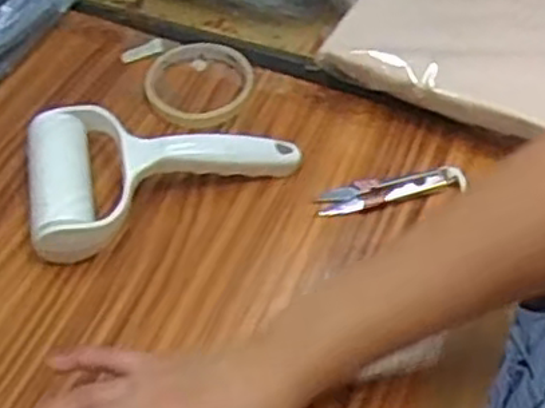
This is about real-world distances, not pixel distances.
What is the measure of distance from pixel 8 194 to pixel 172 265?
0.14 metres

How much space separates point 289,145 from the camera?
2.018 ft

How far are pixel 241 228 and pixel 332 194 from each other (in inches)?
2.78

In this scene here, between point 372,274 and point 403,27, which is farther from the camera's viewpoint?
point 403,27

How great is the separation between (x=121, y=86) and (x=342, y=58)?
196 mm

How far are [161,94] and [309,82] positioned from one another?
4.84 inches

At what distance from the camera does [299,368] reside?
1.519ft

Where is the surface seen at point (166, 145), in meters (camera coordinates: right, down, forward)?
(-0.073, -0.041, 0.575)

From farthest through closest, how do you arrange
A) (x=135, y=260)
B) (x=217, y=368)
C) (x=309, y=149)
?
(x=309, y=149) > (x=135, y=260) > (x=217, y=368)

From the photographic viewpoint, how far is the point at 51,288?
1.827 ft

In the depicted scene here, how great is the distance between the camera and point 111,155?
2.055ft

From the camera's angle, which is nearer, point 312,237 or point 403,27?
point 312,237

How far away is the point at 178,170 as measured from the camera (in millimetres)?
585

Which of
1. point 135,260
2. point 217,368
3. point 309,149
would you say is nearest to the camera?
point 217,368

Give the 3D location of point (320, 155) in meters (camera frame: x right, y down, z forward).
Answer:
(0.036, -0.036, 0.626)

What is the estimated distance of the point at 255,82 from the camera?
67.7cm

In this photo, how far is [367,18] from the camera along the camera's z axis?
0.67 metres

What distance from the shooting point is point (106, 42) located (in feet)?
2.37

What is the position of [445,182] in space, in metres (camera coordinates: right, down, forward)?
(0.125, -0.016, 0.604)

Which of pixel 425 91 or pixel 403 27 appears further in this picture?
pixel 403 27

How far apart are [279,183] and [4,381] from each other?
0.23 m

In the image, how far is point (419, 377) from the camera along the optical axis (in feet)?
1.67

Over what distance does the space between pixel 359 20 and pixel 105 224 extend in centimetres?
27.0
